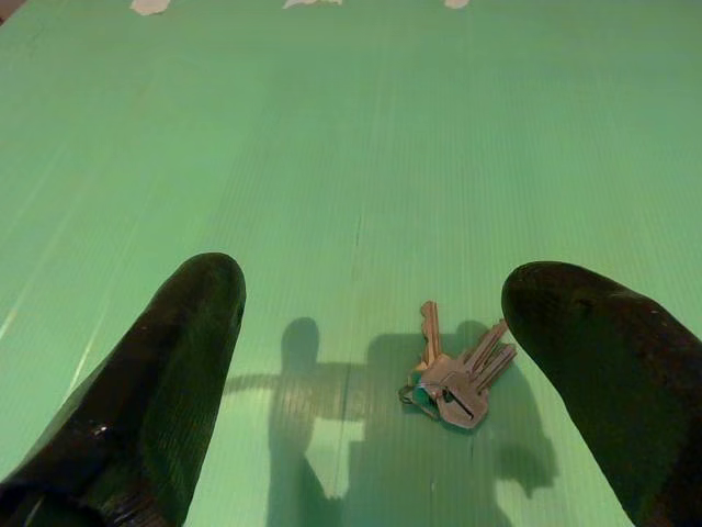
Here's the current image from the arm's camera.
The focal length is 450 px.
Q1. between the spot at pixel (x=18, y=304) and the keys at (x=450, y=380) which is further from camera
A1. The more distant is the spot at pixel (x=18, y=304).

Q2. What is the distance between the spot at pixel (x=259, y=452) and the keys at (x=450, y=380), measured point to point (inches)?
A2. Roughly 2.9 inches.

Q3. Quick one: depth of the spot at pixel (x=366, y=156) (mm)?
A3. Its depth is about 235 millimetres.

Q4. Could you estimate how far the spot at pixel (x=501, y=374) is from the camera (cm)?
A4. 16.7 centimetres.

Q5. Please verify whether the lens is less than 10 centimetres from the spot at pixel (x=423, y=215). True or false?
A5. False.

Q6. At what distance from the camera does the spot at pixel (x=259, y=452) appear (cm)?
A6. The camera is 15.8 centimetres from the spot at pixel (x=259, y=452).

